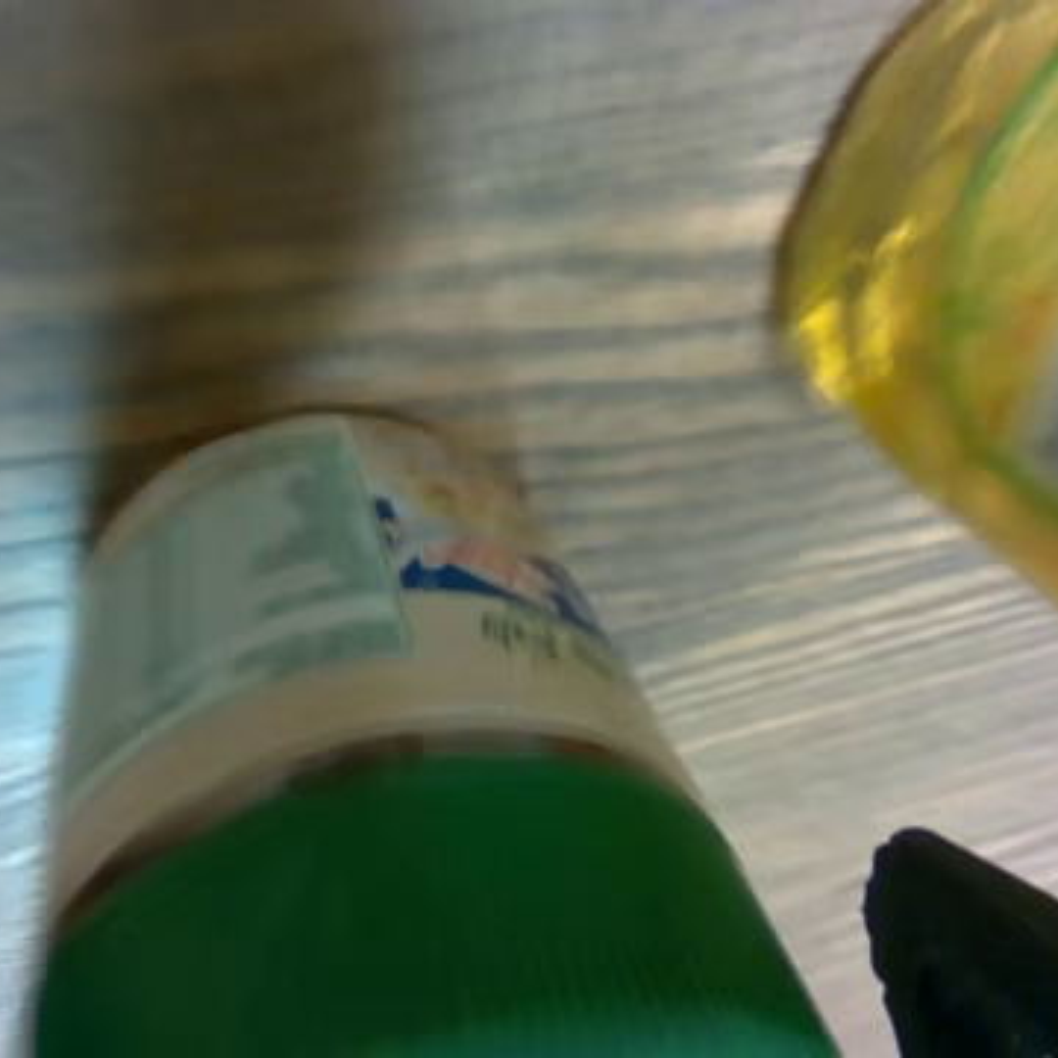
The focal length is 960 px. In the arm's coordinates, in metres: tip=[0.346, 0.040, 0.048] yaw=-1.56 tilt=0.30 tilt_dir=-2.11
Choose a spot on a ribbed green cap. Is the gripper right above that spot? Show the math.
Ribbed green cap: at (454, 906)
Where the gripper would land: (322, 569)
Error right in the image ≈ -0.003 m
Error up in the image ≈ 0.026 m, after correcting for the viewing angle (in raw pixels, the point is below the landing spot)
Image right, in the arm's axes = (cos(yaw), sin(yaw)) = (cos(-1.56), sin(-1.56)) = (0.011, -1.000)
Image up, in the arm's axes = (-sin(yaw), cos(yaw)) = (1.000, 0.011)
Move = error right * image right + error up * image up = -0.003 * (0.011, -1.000) + 0.026 * (1.000, 0.011) = (0.026, 0.003) m
New position = tip + move = (0.346, 0.040) + (0.026, 0.003) = (0.372, 0.043) m
Length of the move = sqrt(0.026^2 + 0.003^2) = 0.026 m
Lined up (within 0.02 m)? 0.026 >= 0.02, so no
